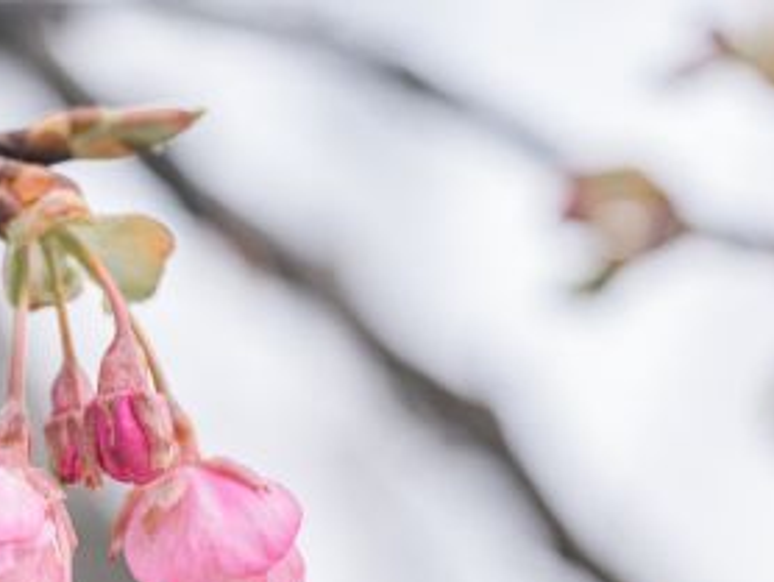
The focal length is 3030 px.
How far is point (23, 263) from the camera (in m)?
0.300
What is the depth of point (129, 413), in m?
0.313
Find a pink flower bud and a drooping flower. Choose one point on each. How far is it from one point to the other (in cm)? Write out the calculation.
Pink flower bud: at (212, 544), depth ~ 31.4 cm
Drooping flower: at (1, 547), depth ~ 31.2 cm
Offset in the image plane ~ 2.2 cm
Depth offset = 31.4 - 31.2 = 0.2 cm
Total distance = sqrt(offset in the image plane**2 + depth offset**2) = sqrt(2.2**2 + 0.2**2) = 2.2 cm
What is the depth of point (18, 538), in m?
0.313
